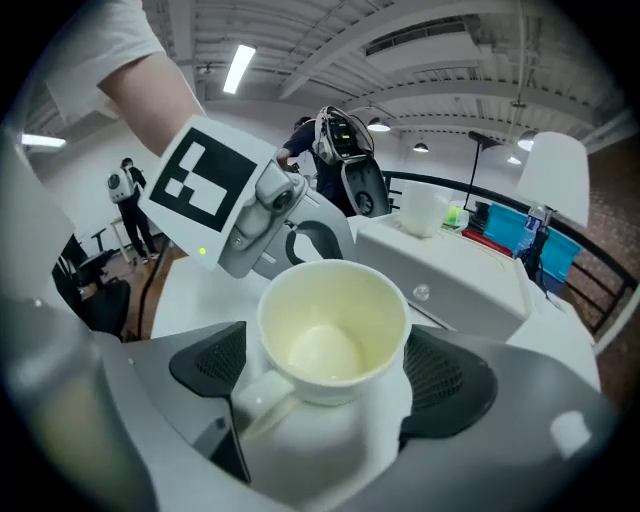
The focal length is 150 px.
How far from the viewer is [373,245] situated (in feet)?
0.698

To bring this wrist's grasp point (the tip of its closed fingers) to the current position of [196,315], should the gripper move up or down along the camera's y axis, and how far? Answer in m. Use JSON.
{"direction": "down", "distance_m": 0.032}

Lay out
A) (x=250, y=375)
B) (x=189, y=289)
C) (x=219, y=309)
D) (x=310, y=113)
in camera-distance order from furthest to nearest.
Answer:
1. (x=310, y=113)
2. (x=189, y=289)
3. (x=219, y=309)
4. (x=250, y=375)

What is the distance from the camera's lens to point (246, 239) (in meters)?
0.107

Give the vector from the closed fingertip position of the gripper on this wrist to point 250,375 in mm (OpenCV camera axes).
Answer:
(-60, 63, 5)

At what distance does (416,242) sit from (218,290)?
0.307 m

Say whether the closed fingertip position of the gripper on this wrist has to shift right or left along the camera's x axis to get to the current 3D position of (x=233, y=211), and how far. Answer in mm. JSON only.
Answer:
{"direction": "left", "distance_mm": 47}

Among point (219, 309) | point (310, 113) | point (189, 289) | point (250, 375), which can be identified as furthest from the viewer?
point (310, 113)

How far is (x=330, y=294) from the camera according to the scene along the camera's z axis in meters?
0.090

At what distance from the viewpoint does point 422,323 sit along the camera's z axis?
0.520 ft

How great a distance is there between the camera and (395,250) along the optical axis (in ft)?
0.611

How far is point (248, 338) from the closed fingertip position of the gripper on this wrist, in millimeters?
95

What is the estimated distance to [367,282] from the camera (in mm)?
82

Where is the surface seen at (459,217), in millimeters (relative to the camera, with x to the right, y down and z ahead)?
(457, -119, 392)

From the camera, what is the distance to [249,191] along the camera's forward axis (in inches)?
3.36

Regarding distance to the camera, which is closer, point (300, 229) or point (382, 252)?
point (300, 229)

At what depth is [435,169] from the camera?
3951mm

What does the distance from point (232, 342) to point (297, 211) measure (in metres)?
0.107

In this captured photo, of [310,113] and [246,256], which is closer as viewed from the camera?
[246,256]

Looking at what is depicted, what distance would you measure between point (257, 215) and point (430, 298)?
0.675ft

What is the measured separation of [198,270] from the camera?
0.809 feet

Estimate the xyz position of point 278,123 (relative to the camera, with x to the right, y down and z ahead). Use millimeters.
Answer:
(-1029, -3091, 2864)

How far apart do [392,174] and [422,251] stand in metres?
1.814

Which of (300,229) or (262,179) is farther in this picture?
(300,229)

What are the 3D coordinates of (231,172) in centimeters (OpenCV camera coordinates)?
(-5.5, -4.9, 7.8)

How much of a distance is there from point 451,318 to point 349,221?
0.418m

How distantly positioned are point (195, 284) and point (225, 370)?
23.3 centimetres
